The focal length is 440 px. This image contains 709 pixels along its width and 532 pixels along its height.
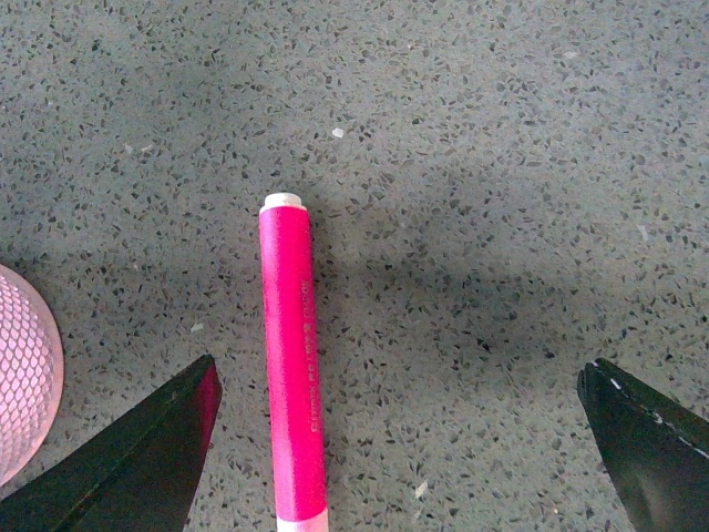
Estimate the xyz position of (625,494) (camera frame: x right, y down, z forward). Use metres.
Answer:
(0.053, 0.044, 0.086)

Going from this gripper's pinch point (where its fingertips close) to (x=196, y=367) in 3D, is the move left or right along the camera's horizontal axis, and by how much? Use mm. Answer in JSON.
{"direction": "left", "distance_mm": 41}

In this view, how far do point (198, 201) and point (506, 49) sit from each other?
4.72 inches

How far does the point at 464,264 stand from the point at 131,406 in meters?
0.118

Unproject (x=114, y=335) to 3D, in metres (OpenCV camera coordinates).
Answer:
(-0.080, 0.021, 0.146)

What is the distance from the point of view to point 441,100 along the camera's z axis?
152 millimetres

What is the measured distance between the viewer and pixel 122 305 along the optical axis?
0.483 feet

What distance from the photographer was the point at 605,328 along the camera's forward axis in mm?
139

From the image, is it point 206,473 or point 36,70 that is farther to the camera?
point 36,70

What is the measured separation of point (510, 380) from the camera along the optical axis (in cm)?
13.9

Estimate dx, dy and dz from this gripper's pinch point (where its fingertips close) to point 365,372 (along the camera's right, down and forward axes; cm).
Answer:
(-0.5, 1.0, 4.1)

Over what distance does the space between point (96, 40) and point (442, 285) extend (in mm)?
156

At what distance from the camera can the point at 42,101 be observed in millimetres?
161

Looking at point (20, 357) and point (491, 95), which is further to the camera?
point (491, 95)

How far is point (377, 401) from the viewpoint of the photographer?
140 millimetres

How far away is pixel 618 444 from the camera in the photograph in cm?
8.6

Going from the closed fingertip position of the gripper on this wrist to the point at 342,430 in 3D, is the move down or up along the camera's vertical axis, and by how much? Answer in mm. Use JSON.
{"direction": "down", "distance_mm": 28}

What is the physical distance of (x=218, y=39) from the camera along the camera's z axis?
6.27 inches

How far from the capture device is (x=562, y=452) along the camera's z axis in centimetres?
13.5

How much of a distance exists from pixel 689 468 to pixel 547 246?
8.4cm

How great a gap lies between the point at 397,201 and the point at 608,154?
0.073 m

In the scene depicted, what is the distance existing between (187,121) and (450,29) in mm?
99

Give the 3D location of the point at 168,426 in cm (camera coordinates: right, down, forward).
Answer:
(-3.3, 2.8, 7.9)

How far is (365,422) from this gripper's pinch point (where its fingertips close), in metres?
0.047
